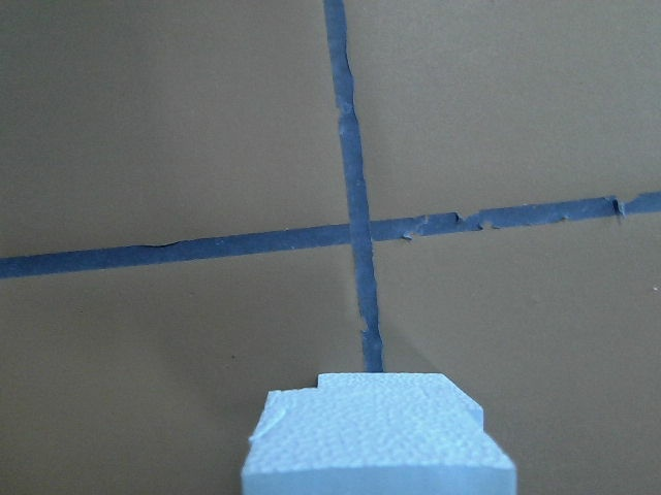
Along the viewing direction, how far away is the point at column 117, row 422? (in inches) Just the number.
8.9
How much distance lies between the point at column 230, row 213 and the point at column 229, row 165, point to point? (in inches) Just the number.
0.9
How much distance separates the camera from the point at column 378, row 380? (in inches) Just the number.
8.5
Tell me how far into the scene the point at column 65, row 170 sits, measured from the camera. (in inches) Just the number.
9.0
Depth estimate for the point at column 530, row 78, please. (in inches) Just the number.
9.3
distance from camera to the point at column 230, row 213? (in inches) Just the number.
9.0
